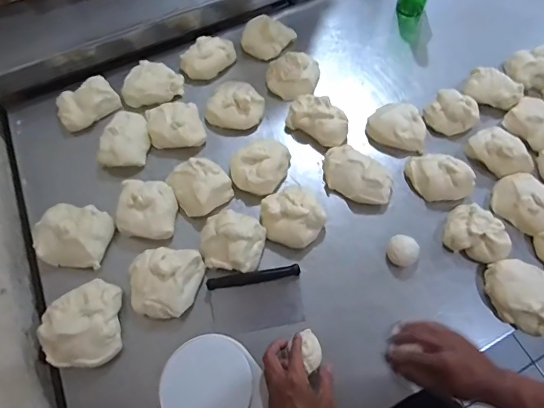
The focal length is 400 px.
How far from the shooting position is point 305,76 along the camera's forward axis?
2.862 feet

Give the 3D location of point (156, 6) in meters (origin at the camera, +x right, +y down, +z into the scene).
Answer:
(-0.293, -0.503, 1.003)

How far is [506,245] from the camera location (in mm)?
677

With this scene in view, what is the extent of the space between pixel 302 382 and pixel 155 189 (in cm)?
41.8

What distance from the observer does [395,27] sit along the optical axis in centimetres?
98.1

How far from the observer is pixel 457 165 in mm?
732

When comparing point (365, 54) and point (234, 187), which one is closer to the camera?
point (234, 187)

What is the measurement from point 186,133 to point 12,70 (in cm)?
40.4

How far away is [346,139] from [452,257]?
314mm

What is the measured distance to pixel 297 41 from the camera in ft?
3.200

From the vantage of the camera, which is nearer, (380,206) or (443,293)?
(443,293)

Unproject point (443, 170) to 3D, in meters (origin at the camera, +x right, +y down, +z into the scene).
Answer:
(0.324, -0.064, 0.739)

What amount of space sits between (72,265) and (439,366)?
0.631 meters

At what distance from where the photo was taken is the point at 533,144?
784 millimetres

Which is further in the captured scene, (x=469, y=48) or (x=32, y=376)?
(x=469, y=48)

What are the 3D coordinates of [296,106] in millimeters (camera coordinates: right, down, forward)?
(52, -205, 826)

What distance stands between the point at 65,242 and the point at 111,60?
511mm

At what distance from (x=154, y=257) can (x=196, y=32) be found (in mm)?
733

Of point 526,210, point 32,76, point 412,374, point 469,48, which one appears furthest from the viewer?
point 469,48

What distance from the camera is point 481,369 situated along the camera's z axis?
22.24 inches

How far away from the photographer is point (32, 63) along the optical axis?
0.884 meters

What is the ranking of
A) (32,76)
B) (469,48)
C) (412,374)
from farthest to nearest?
(469,48)
(32,76)
(412,374)

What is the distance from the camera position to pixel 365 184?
0.745m
